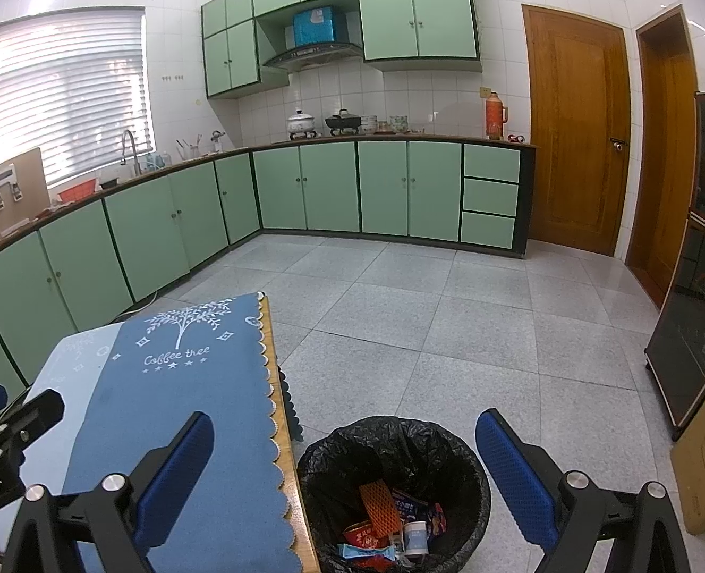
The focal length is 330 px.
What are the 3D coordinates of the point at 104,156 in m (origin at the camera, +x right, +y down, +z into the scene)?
(-1.777, -1.010, 1.725)

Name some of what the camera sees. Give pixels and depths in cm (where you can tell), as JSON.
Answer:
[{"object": "table", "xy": [290, 488], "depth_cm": 29.9}, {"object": "small white cup", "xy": [416, 536], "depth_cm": 52.5}, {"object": "red can", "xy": [361, 534], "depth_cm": 55.2}, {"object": "orange mesh sleeve", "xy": [378, 504]}, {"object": "black liner", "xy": [456, 467], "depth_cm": 52.6}]

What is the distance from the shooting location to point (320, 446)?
0.556 metres

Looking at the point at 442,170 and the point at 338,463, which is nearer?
the point at 338,463

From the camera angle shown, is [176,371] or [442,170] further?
[442,170]

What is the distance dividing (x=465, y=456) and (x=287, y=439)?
34.9 centimetres

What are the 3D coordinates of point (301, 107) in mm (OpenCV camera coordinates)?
(-458, -1683, 2692)

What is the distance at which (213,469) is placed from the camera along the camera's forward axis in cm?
31.0

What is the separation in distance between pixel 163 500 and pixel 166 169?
2207 mm

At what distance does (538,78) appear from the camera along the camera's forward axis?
183.3cm

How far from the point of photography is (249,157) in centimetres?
250.4

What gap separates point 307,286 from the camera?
1836 mm

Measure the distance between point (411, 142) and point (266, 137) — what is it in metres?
1.655

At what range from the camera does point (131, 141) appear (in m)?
1.794

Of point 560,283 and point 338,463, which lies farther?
point 560,283

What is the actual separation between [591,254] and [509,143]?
1218 millimetres

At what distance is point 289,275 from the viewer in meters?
2.000

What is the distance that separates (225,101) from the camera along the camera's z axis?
2726 millimetres
